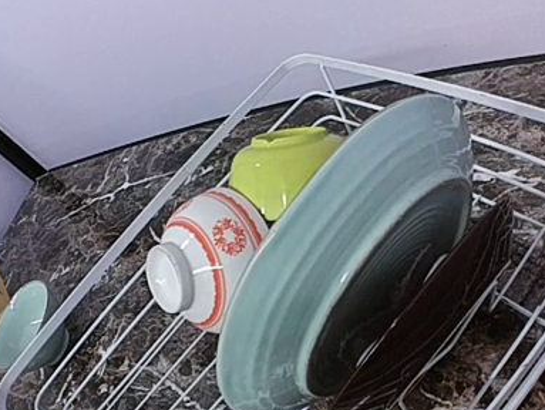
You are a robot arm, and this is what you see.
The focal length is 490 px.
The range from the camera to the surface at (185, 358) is 16.8 in.
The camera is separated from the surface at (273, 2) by 20.3 in.
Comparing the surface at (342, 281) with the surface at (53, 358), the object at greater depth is the surface at (53, 358).
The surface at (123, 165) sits 28.8 in from the camera.
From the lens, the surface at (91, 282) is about 14.9 in away.
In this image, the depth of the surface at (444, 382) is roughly 11.7 in.
